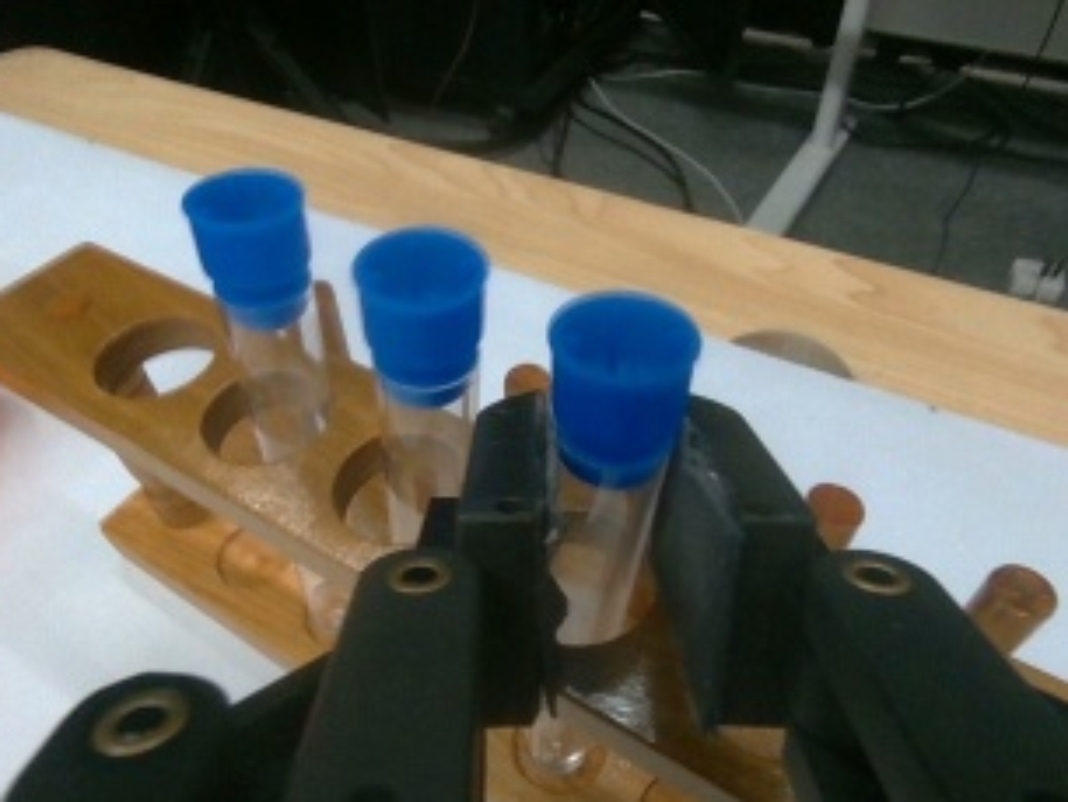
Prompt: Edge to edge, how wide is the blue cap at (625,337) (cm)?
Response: Close to 1.2 cm.

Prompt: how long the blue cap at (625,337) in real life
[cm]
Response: close to 1.9 cm

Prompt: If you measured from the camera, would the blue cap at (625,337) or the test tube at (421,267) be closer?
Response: The blue cap, I think.

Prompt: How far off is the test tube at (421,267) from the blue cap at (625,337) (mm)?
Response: Close to 32 mm.

